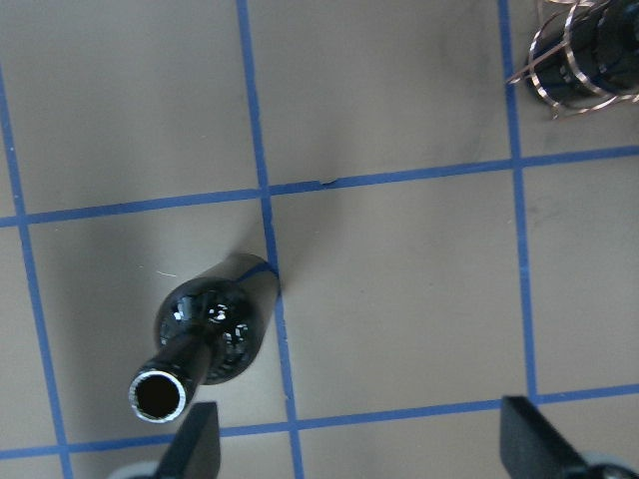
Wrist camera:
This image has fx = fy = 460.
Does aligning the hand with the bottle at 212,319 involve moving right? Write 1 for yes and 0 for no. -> 0
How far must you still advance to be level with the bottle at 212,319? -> 128 millimeters.
